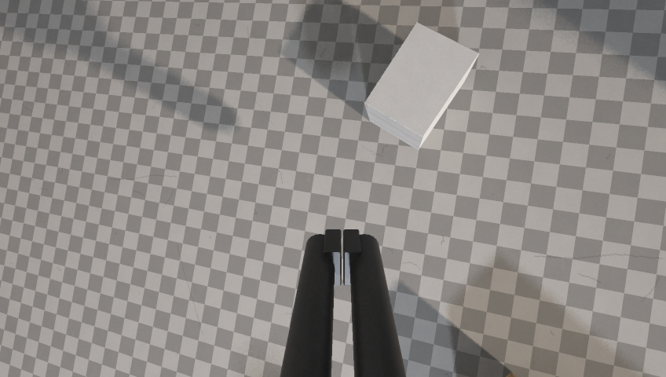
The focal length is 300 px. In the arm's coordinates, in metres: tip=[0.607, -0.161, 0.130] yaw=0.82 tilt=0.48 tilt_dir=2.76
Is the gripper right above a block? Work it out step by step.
Block: pixel (418, 85)
Spot straight below the gripper: (359, 232)
Error right in the picture ≈ 0.033 m
Error up in the picture ≈ 0.075 m
Picture right, in the arm's axes = (cos(yaw), sin(yaw)) = (cos(0.82), sin(0.82)) = (0.682, 0.731)
Picture up, in the arm's axes = (-sin(yaw), cos(yaw)) = (-0.731, 0.682)
Move = error right × picture right + error up × picture up = 0.033 × (0.682, 0.731) + 0.075 × (-0.731, 0.682) = (-0.032, 0.075) m
Goal = tip + move = (0.607, -0.161) + (-0.032, 0.075) = (0.575, -0.086) m
Distance to move = √((-0.032)² + 0.075²) = 0.082 m
Lined up (within 0.02 m)? 0.082 ≥ 0.02, so no
